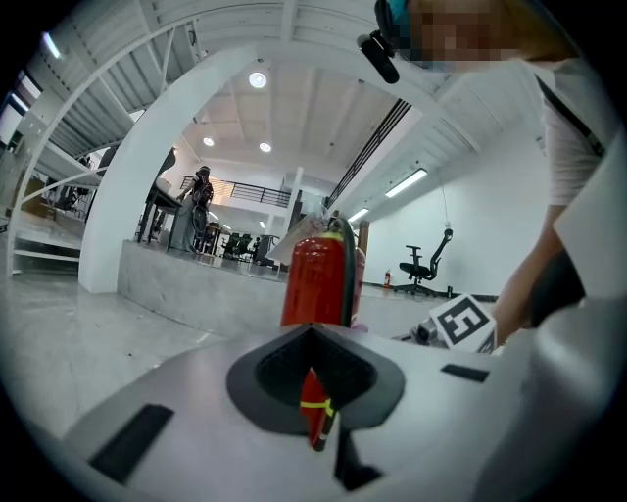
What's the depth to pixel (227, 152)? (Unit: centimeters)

~580.9 centimeters.

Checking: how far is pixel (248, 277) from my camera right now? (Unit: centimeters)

~57.9 centimeters.

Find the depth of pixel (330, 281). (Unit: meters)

~0.198 meters.

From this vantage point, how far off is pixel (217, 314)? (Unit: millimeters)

~541 millimeters.

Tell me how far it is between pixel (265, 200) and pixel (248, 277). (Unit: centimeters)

~650.2 centimeters.

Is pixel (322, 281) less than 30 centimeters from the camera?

Yep.

